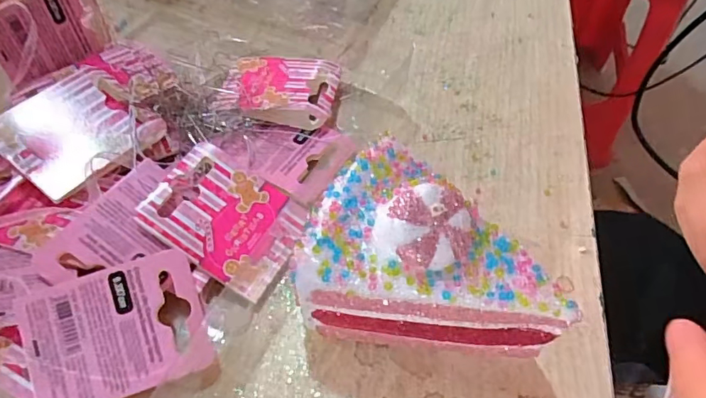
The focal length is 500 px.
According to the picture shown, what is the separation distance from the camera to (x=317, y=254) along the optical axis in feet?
0.510

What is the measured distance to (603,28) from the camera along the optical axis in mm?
1154

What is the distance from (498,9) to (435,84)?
79 millimetres

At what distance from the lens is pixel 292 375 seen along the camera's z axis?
0.605ft

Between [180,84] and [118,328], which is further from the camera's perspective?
[180,84]

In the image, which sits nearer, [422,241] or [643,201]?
[422,241]

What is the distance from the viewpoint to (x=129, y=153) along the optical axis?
21.4cm

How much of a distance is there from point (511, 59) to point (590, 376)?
173mm

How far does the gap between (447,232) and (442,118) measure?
12.0cm

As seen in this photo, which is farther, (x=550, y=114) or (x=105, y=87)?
(x=550, y=114)

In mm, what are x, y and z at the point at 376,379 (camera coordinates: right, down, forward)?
(9, 66, 184)

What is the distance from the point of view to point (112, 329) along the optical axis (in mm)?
176

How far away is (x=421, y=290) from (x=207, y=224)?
94 millimetres

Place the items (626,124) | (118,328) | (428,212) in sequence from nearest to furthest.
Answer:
(428,212)
(118,328)
(626,124)

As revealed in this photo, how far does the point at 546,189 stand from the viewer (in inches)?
9.20

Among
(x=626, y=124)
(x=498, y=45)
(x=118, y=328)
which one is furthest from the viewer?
(x=626, y=124)

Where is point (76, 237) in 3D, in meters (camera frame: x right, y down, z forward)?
(-0.105, 0.015, 0.190)

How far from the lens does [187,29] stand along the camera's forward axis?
0.291 metres

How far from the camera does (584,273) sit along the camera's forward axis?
20.9cm

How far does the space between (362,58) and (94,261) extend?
0.172 metres

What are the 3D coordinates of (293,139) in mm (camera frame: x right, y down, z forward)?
(-28, -28, 238)

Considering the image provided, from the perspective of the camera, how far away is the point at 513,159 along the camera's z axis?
0.797 ft
